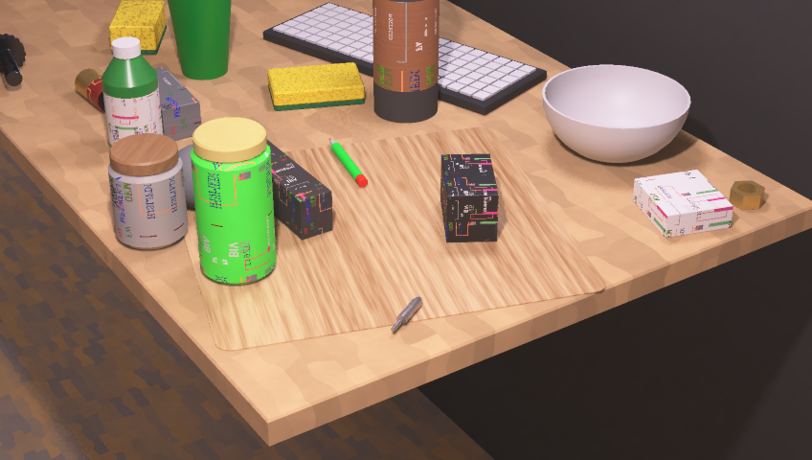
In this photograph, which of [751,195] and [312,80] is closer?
[751,195]

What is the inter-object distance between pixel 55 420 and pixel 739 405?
1.28 metres

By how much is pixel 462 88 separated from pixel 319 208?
0.35 meters

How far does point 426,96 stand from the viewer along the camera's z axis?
1.64 metres

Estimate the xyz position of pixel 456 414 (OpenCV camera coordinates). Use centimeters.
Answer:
(9.0, 33.0, 252.3)

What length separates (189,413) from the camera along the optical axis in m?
2.56

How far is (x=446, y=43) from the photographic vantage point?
180.4cm

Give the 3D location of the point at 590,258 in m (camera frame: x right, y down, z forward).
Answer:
(0.182, 0.028, 1.392)

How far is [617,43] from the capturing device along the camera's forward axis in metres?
1.85

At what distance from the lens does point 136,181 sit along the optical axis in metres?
1.36

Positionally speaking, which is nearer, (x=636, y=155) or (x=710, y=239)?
(x=710, y=239)

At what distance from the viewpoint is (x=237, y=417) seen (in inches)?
100.38

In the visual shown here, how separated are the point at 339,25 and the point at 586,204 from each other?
0.52 m

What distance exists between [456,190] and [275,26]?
0.56 meters

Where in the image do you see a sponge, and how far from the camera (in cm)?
(140,24), 179.4 cm

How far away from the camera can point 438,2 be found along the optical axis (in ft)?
5.24

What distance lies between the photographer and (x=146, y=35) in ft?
5.89
